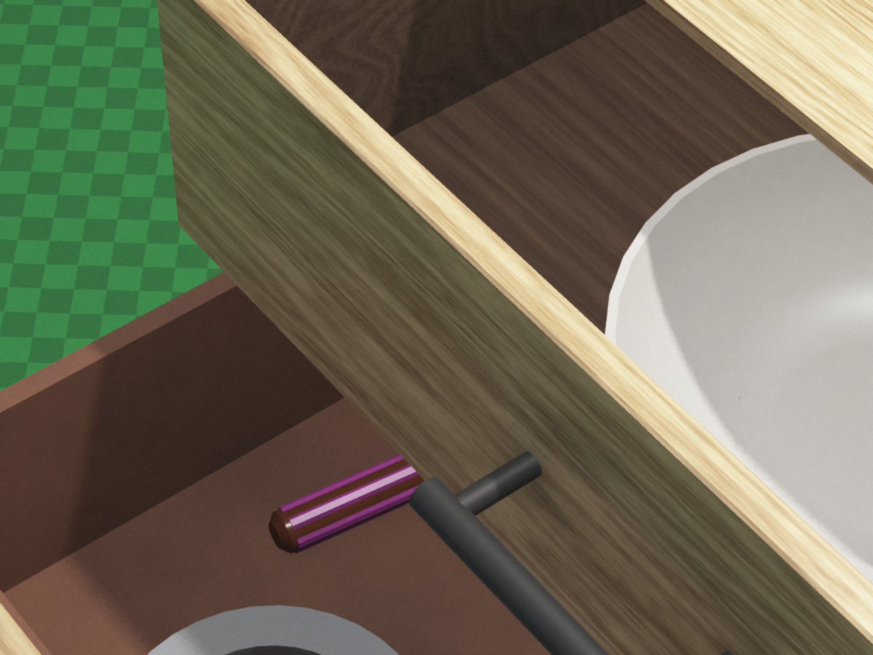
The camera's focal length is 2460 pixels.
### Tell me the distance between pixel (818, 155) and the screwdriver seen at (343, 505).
21.5 cm

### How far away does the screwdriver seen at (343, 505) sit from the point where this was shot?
87.8 cm

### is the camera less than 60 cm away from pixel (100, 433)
nope

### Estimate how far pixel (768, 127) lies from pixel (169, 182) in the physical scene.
41.8 cm

